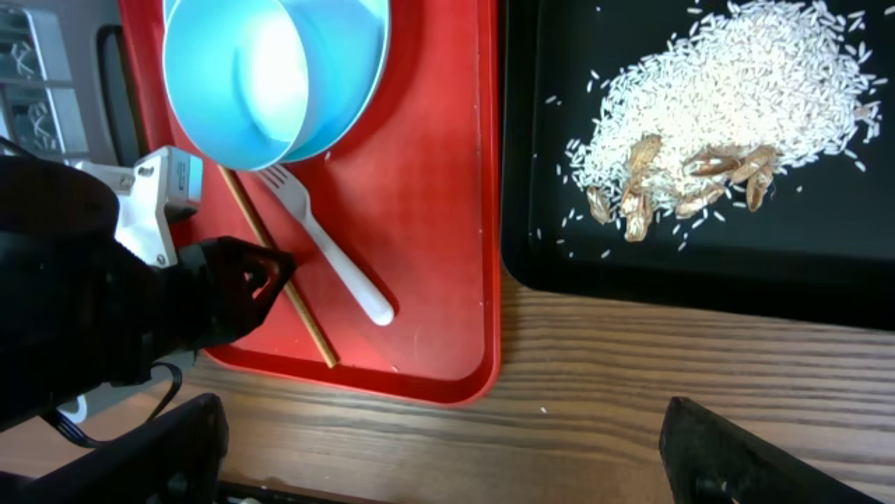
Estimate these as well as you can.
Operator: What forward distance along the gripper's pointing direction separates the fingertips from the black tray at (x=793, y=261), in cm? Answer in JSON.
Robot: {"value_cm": 15.7}
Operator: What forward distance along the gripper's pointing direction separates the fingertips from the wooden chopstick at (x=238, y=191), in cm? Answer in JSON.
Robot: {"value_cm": 28.3}
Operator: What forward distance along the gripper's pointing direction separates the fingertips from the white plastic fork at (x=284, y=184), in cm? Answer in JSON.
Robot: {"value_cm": 26.8}
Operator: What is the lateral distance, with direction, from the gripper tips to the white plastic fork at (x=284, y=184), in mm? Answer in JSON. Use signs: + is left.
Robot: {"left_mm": 125}
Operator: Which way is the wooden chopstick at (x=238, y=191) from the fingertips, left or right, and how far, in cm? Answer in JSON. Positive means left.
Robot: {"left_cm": 16.9}
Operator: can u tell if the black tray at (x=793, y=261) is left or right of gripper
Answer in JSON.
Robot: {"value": "right"}
